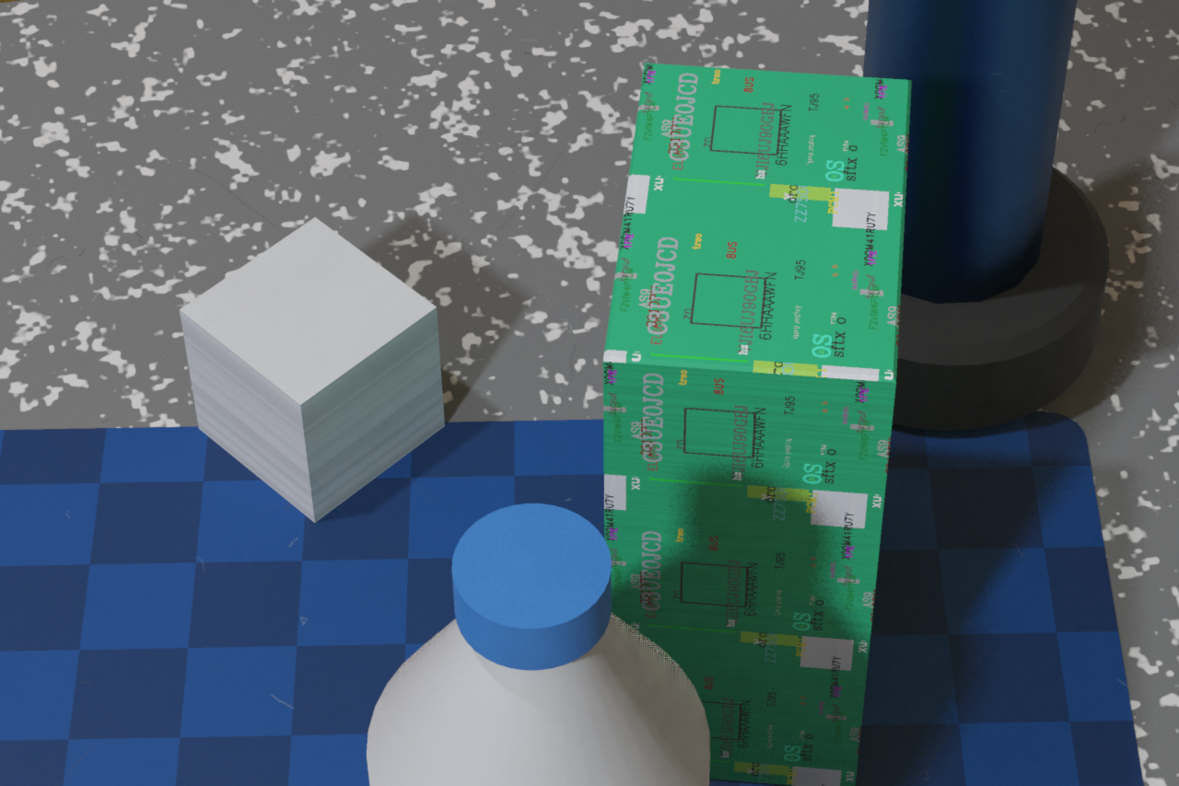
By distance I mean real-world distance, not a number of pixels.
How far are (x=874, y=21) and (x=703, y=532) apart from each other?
6.35 inches

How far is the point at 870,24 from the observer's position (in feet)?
2.548

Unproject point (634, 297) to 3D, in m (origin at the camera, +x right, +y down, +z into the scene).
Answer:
(0.010, -0.021, 0.658)

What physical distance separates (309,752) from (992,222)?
8.99 inches

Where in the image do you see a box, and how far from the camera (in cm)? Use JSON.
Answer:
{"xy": [757, 399], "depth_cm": 65.1}

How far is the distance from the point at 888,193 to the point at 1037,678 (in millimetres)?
165

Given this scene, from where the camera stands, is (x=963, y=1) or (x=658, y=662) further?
(x=963, y=1)

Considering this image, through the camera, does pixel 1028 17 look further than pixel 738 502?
Yes

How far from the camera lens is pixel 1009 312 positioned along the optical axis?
2.691 feet

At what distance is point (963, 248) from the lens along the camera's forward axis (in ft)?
2.648

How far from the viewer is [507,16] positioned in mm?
956

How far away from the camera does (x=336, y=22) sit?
0.955 meters

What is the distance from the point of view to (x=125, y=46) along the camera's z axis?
948 millimetres

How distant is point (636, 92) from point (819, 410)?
299 mm

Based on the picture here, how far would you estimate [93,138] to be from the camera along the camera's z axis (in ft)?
3.021

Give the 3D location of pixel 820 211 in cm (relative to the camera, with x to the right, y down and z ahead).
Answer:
(5.2, -4.1, 67.5)

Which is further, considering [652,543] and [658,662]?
[652,543]

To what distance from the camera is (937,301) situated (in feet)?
2.697
